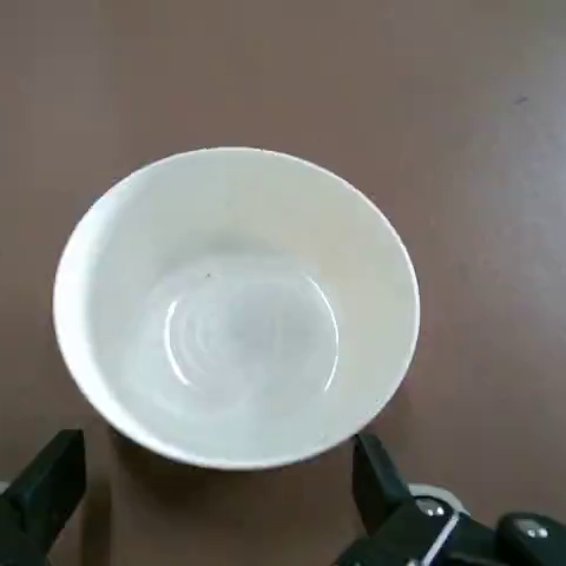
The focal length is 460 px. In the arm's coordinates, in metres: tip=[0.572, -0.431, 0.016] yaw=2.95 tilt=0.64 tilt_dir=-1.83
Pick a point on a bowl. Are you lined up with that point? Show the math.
Bowl: at (235, 307)
Going straight down, the gripper lands at: (221, 439)
Gap right in the picture: about 0.003 m
Gap up in the picture: about 0.057 m
Picture right, in the arm's axes = (cos(yaw), sin(yaw)) = (cos(2.95), sin(2.95)) = (-0.982, 0.190)
Picture up, in the arm's axes = (-sin(yaw), cos(yaw)) = (-0.190, -0.982)
Move = gap right * picture right + gap up * picture up = 0.003 * (-0.982, 0.190) + 0.057 * (-0.190, -0.982) = (-0.014, -0.055) m
Goal = tip + move = (0.572, -0.431) + (-0.014, -0.055) = (0.558, -0.486) m
Distance to move = sqrt((-0.014)^2 + (-0.055)^2) = 0.057 m
Lined up (within 0.02 m)? 0.057 >= 0.02, so no
